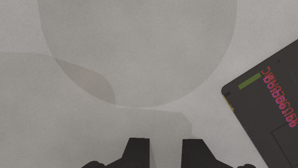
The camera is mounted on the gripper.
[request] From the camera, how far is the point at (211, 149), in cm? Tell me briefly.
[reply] Maybe 12.3 cm.
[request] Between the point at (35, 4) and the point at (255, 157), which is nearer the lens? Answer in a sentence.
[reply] The point at (35, 4) sits closer.
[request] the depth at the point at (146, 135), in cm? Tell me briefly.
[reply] Looks like 12.1 cm.
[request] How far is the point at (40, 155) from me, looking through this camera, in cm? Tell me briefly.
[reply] Depth: 12.3 cm.
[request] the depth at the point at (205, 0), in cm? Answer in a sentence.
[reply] Its depth is about 10.3 cm.
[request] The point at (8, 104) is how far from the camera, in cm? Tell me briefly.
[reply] About 11.5 cm from the camera.
